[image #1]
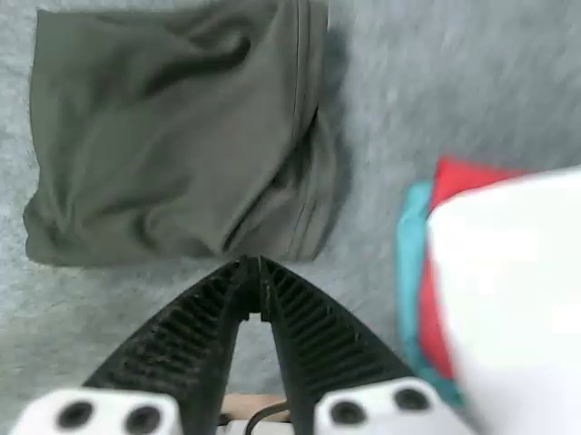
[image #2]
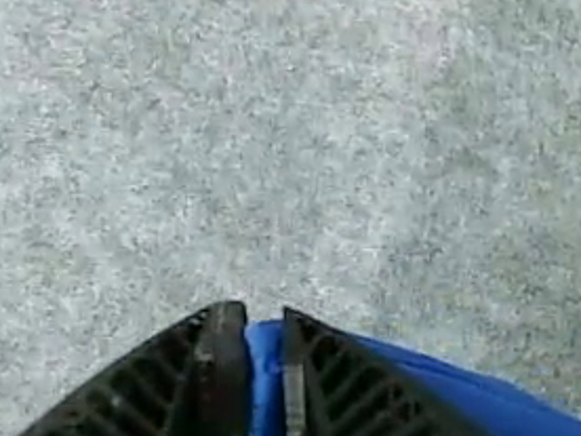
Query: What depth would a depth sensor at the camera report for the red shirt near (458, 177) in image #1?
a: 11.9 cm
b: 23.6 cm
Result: b: 23.6 cm
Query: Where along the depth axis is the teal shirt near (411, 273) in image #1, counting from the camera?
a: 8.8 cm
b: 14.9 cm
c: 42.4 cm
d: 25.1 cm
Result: d: 25.1 cm
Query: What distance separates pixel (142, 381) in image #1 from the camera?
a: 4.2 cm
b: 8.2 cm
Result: b: 8.2 cm
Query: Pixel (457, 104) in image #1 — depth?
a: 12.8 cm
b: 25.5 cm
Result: b: 25.5 cm
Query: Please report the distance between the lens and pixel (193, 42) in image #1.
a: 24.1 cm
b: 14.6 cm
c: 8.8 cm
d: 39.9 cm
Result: a: 24.1 cm
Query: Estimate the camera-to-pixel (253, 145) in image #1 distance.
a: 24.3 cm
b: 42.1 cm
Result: a: 24.3 cm
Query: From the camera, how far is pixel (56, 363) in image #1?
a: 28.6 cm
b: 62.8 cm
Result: a: 28.6 cm
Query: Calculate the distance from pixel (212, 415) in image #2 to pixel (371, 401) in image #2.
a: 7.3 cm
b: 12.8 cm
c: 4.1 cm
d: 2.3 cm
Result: d: 2.3 cm
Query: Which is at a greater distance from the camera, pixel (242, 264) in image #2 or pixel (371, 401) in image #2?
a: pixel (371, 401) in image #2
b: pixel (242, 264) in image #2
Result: b: pixel (242, 264) in image #2
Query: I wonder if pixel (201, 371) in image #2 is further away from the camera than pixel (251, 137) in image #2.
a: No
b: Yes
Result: a: No
